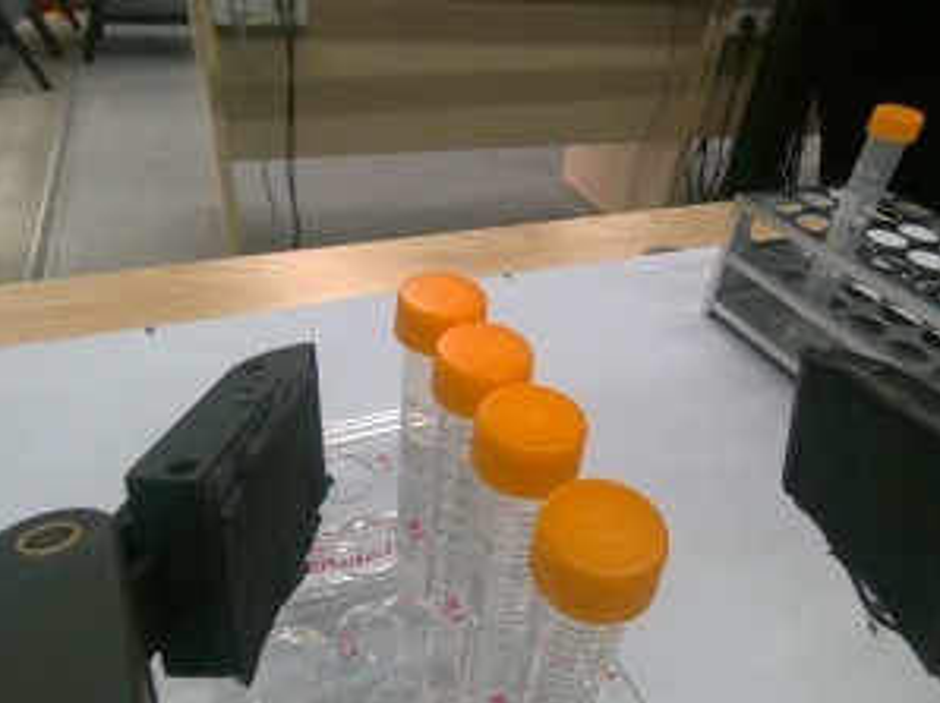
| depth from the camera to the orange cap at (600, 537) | 10cm. |
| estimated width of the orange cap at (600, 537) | 2cm. |
